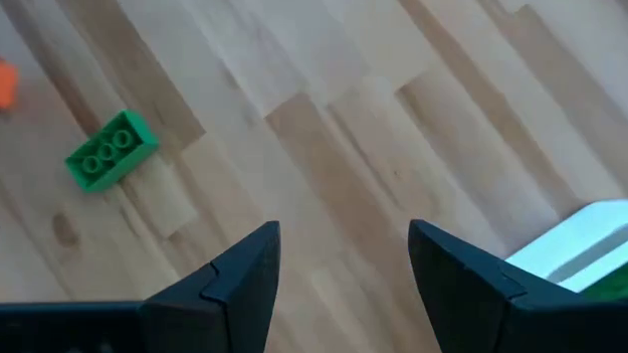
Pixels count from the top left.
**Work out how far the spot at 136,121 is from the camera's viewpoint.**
It's 25.3 centimeters away.

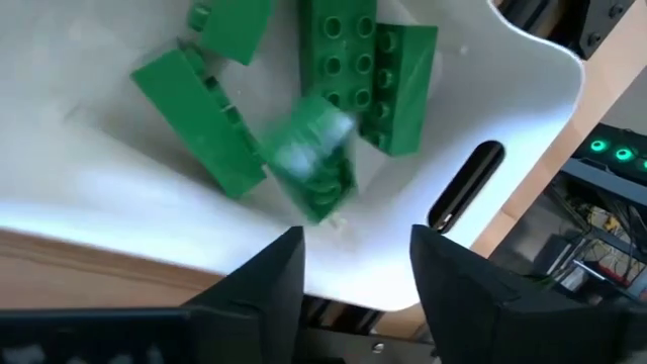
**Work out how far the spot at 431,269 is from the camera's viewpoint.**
It's 8.7 centimeters away.

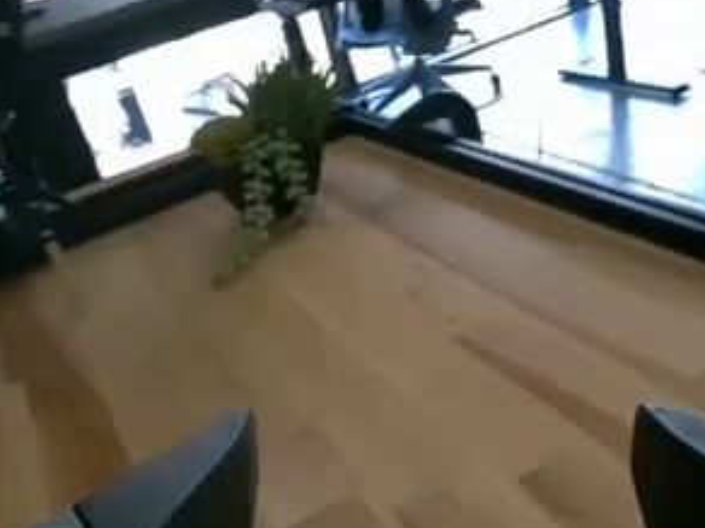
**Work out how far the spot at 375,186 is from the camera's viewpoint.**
It's 67.8 centimeters away.

